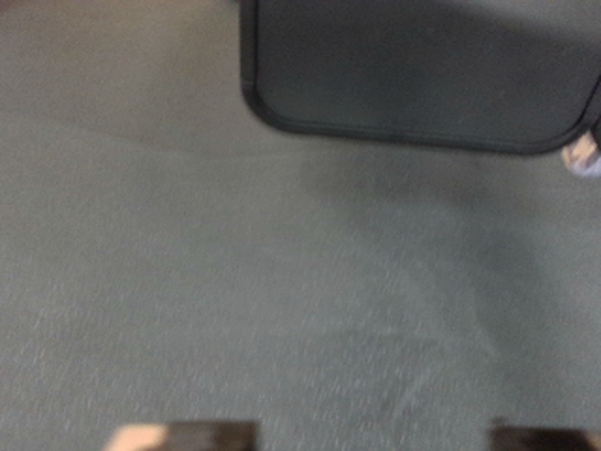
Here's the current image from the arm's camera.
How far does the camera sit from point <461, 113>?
8 inches.
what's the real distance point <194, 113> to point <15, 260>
6 inches.
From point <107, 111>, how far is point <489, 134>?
10 inches.
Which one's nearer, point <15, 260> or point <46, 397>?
Point <46, 397>.
